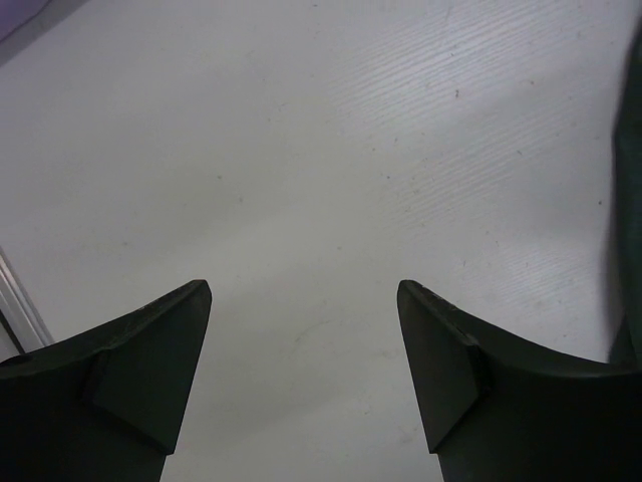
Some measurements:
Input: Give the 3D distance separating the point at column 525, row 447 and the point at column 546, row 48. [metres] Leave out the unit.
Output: 0.310
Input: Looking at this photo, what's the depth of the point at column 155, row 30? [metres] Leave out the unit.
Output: 0.293
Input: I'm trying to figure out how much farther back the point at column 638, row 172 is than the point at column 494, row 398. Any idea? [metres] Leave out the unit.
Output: 0.215
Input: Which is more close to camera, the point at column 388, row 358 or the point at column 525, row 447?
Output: point at column 525, row 447
